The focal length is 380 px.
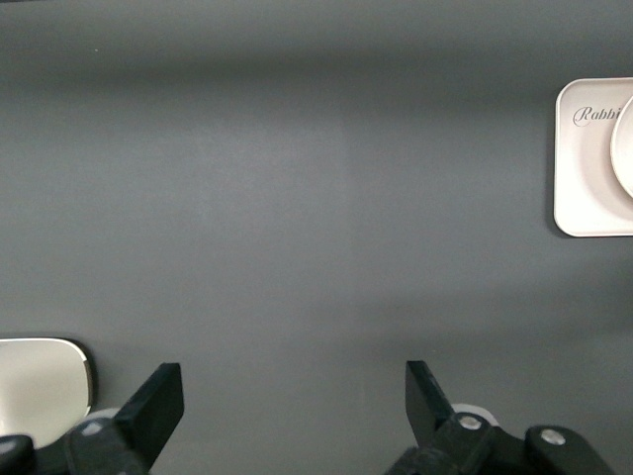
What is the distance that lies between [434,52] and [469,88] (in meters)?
0.071

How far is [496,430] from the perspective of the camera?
0.103 metres

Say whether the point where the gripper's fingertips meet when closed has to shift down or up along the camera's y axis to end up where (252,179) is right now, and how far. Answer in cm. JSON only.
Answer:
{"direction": "up", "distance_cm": 15.2}

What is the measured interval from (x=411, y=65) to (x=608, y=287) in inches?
17.05

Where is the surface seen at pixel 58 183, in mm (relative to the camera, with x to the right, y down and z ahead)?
(-384, -86, 560)

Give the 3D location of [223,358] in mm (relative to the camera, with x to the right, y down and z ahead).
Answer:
(-145, 175, 573)

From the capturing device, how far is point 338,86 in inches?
21.51

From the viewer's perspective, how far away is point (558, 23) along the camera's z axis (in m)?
0.537

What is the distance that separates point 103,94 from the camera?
21.70 inches

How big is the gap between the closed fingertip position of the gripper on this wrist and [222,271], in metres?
0.423

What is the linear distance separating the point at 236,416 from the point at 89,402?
0.703ft

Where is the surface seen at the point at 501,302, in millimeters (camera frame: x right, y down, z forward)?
(269, 89, 562)

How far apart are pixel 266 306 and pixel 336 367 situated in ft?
0.457

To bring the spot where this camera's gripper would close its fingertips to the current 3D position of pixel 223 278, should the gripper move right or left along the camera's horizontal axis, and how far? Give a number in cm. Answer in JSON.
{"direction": "left", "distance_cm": 13.2}

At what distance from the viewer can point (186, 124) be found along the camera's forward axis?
21.74 inches

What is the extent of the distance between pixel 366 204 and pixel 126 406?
0.468m

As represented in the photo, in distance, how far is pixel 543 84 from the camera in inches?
21.36

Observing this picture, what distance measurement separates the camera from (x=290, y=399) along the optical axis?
0.576m

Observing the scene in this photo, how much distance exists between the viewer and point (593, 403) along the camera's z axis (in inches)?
22.40

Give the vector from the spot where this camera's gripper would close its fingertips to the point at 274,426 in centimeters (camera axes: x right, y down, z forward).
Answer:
(-5.8, 21.7, 41.4)

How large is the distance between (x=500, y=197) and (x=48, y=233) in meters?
0.667

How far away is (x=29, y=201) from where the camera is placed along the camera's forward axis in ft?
1.843
